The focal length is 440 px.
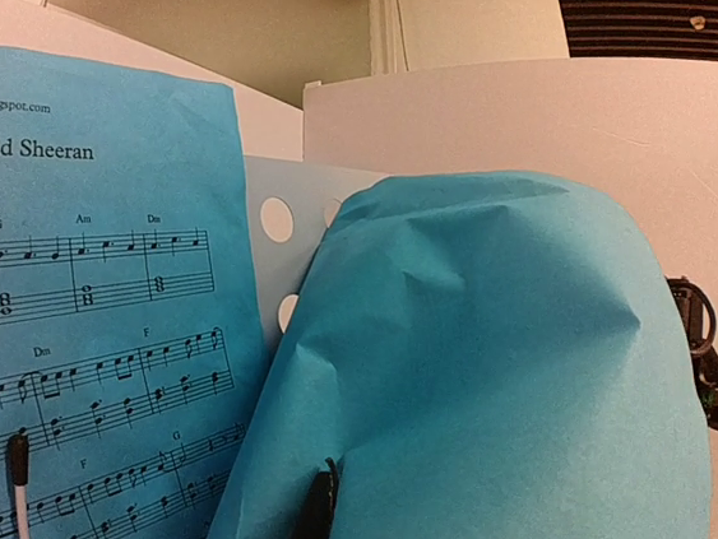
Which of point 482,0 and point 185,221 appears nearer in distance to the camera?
point 185,221

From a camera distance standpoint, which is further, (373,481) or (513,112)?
(513,112)

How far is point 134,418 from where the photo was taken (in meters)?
0.112

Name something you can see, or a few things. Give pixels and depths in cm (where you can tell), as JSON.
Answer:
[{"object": "flat sheet", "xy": [86, 325], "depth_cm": 10.5}, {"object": "curled blue sheet", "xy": [481, 389]}]

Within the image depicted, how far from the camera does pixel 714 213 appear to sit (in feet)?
1.654

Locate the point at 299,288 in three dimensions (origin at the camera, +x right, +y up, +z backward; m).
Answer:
(-0.024, -0.008, -0.174)

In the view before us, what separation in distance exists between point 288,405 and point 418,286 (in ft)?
0.159

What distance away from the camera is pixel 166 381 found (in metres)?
0.124

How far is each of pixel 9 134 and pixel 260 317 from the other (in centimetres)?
10.6

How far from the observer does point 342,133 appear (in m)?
0.736

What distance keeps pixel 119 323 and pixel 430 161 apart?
62.5 centimetres

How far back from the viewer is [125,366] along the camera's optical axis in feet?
0.371

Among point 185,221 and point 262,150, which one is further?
point 262,150

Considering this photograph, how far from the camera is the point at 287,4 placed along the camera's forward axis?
0.797 metres

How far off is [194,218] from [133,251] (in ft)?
0.084

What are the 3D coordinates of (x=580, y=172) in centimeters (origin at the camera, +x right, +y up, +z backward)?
(33.6, 14.5, -58.7)

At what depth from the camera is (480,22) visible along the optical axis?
3.625ft

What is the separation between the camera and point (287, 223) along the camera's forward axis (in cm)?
17.3
